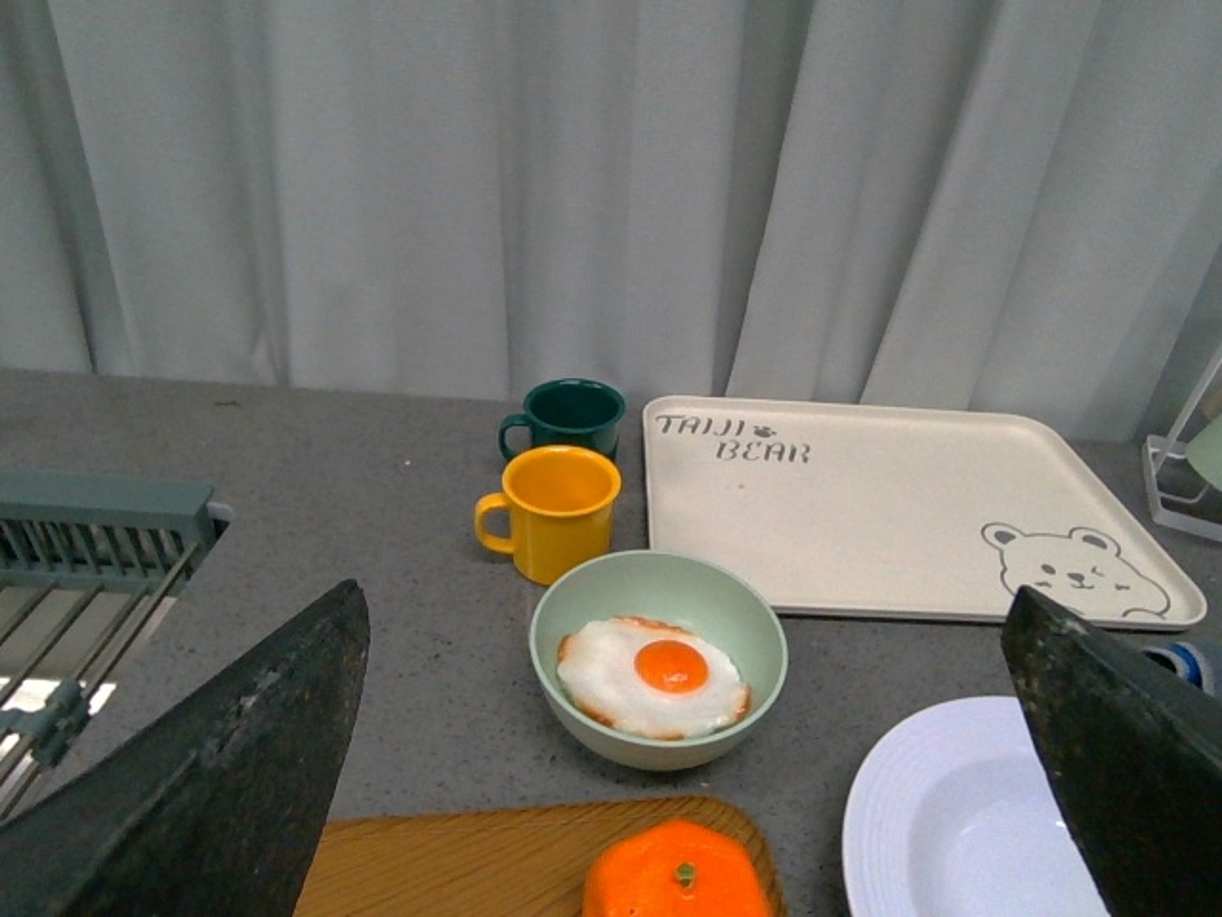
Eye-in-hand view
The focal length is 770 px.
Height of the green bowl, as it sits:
54 mm
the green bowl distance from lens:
453 mm
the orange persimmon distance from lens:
286 mm
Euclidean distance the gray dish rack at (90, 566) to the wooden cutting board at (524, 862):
454 mm
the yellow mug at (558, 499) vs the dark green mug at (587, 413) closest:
the yellow mug
